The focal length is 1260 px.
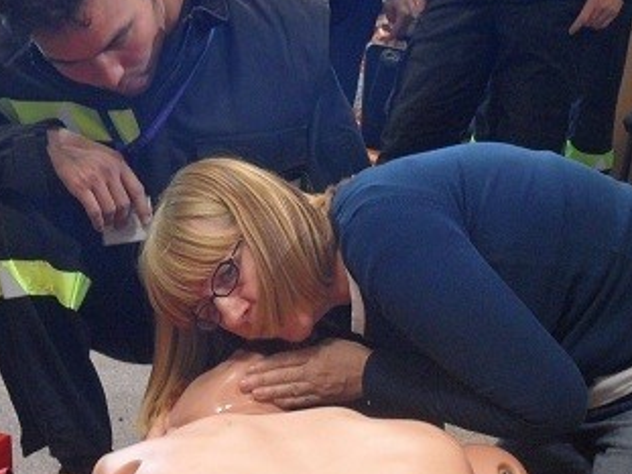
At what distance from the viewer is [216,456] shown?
1.04m

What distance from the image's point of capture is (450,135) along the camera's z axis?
2.54 metres

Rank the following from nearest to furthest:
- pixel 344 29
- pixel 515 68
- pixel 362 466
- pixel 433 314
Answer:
pixel 362 466
pixel 433 314
pixel 515 68
pixel 344 29

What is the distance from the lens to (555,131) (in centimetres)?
242

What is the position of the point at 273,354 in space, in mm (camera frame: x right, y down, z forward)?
(-49, 135, 1435)

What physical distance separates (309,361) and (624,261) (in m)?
0.38

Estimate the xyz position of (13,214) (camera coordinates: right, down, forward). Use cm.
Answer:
(-40, -3, 170)

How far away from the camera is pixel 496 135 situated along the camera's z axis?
8.22ft

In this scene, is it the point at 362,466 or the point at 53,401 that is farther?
the point at 53,401

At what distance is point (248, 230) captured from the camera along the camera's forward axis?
1347 millimetres

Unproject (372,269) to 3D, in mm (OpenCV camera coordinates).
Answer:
(60, 34, 1310)

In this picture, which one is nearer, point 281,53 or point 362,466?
point 362,466

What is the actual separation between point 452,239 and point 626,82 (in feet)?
10.1

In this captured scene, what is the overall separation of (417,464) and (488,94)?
1643 millimetres

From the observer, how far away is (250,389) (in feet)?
4.54

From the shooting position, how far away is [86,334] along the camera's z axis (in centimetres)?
176

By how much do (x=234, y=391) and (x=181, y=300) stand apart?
12cm

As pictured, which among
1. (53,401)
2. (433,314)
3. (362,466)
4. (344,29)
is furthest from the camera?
(344,29)

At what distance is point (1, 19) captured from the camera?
1.70 meters

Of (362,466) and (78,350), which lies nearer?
(362,466)

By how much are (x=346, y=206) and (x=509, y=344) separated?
24cm

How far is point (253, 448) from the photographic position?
41.7 inches

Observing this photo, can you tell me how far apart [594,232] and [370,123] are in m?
2.34
